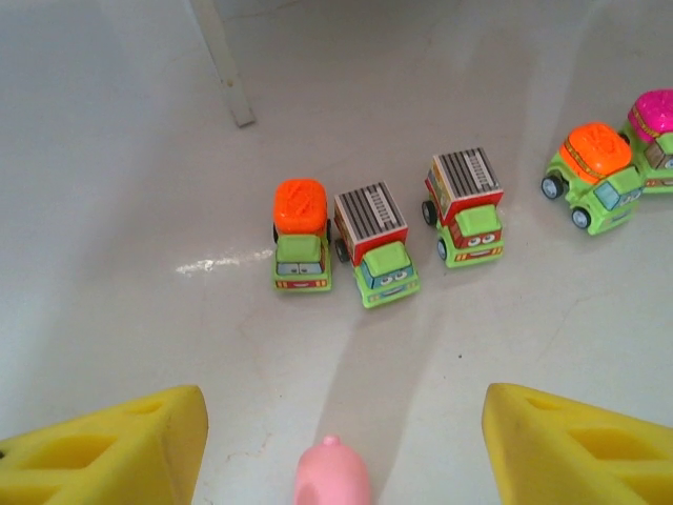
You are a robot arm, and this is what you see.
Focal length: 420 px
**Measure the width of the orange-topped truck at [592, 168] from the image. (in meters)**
The real width of the orange-topped truck at [592, 168] is roughly 0.05 m.

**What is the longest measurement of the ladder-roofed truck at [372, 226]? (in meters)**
At its longest, the ladder-roofed truck at [372, 226] measures roughly 0.06 m.

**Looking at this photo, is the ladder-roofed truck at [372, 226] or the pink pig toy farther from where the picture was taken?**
Comparing the ladder-roofed truck at [372, 226] with the pink pig toy, the object at greater depth is the ladder-roofed truck.

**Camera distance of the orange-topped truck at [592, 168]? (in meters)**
The camera is separated from the orange-topped truck at [592, 168] by 0.20 m.

